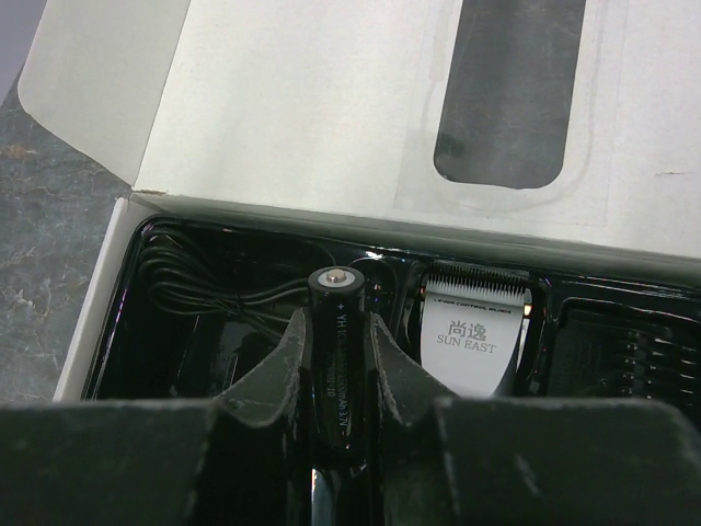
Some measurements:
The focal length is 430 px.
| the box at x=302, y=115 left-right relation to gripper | left |
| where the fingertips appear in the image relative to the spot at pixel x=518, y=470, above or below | above |
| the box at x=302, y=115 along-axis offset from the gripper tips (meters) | 0.09 |
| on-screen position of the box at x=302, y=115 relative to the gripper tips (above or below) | above |
